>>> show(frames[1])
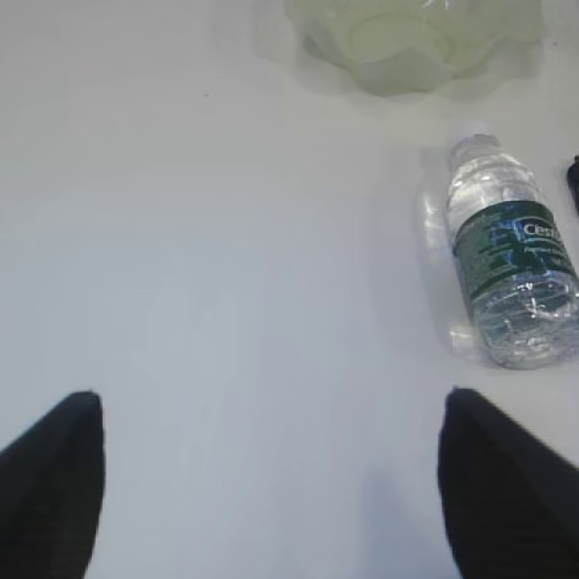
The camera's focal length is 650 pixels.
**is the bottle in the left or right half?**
Right

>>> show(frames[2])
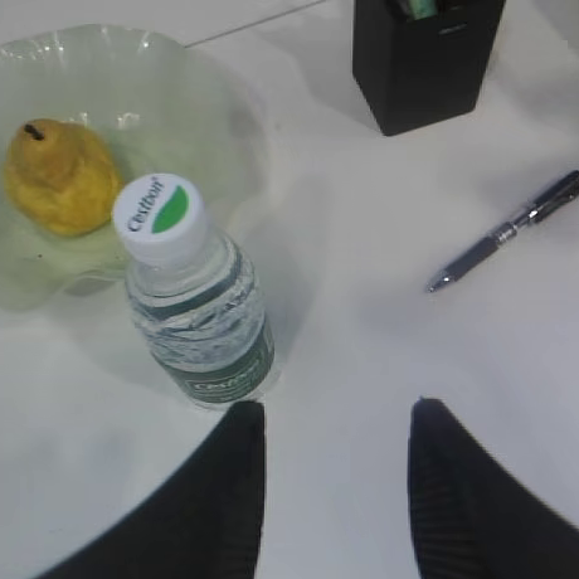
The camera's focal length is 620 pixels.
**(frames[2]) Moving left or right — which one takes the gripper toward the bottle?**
Left

